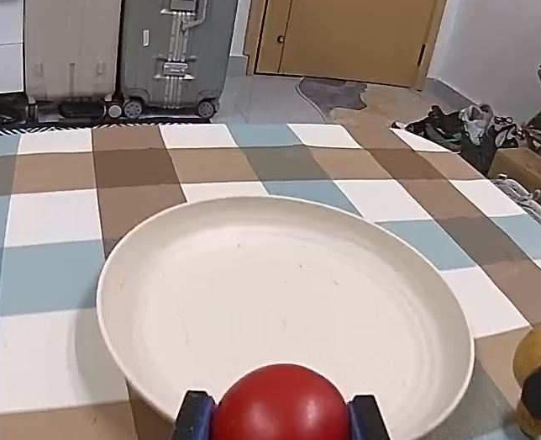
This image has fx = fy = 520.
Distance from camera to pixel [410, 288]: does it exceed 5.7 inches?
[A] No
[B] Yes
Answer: B
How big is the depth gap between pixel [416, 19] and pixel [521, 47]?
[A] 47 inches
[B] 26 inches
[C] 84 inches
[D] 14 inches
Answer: D
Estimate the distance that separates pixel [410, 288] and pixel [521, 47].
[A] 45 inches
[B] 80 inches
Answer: B
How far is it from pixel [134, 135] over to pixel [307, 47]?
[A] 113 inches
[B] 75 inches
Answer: B
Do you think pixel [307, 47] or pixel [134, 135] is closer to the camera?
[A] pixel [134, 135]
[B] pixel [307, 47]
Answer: A
